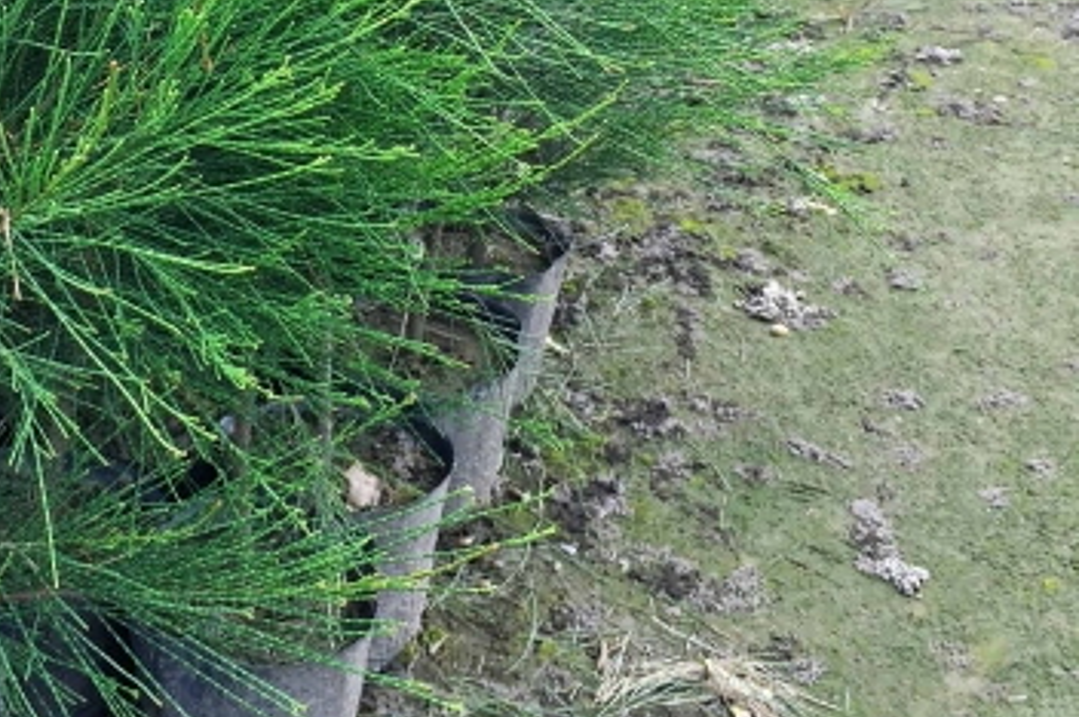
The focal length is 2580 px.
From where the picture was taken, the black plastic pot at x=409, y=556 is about 4.9 ft away.
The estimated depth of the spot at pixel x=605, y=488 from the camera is 5.8 ft.
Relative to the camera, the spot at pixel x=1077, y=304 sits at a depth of 6.6 ft.
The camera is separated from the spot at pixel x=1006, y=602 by 5.5 ft.
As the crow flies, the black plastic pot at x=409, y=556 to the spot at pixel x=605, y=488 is 0.9 ft.
